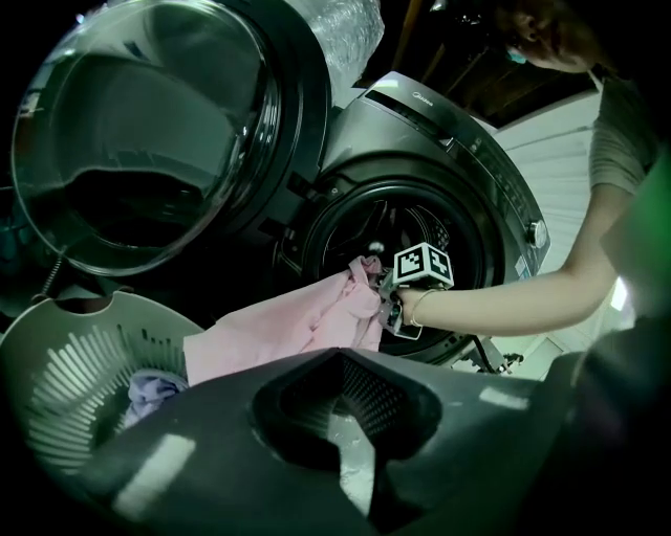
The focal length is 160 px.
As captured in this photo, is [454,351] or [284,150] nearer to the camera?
[284,150]

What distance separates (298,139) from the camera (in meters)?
0.17

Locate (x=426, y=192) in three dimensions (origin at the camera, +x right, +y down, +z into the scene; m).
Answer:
(0.159, -0.140, 0.244)

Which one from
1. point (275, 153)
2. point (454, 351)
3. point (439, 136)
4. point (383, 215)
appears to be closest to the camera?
point (275, 153)

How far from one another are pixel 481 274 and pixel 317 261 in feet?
1.14

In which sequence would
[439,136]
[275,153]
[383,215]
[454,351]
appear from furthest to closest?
[383,215] → [454,351] → [439,136] → [275,153]

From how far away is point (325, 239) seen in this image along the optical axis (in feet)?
0.99

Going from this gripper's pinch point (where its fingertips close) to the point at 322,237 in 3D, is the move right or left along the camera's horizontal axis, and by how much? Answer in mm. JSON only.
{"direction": "left", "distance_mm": 35}

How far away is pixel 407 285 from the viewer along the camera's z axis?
0.842ft

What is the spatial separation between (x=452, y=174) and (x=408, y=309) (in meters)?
0.26

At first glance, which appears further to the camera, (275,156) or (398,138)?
(398,138)

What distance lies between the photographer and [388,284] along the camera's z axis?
282 mm

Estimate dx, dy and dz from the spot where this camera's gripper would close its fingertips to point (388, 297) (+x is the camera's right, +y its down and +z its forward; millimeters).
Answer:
(87, -3, 172)

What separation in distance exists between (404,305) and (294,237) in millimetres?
236

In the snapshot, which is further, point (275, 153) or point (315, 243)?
point (315, 243)

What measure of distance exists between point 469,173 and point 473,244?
13.6 centimetres

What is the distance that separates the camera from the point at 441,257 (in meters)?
0.24

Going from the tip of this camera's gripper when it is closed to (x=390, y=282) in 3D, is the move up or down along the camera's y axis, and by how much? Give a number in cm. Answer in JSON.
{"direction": "up", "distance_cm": 3.2}

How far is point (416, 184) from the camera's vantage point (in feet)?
0.80

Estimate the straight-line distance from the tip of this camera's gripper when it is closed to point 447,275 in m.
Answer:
0.21

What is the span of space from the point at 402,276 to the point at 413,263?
0.097ft

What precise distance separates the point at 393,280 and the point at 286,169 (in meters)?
0.24

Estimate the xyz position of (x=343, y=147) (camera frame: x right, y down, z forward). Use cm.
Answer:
(1.2, -21.9, 23.9)

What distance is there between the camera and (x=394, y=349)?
1.122 feet

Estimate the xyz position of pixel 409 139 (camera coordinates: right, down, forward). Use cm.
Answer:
(12.6, -22.8, 21.5)

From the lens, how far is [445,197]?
0.788 ft

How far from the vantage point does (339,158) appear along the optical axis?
244mm
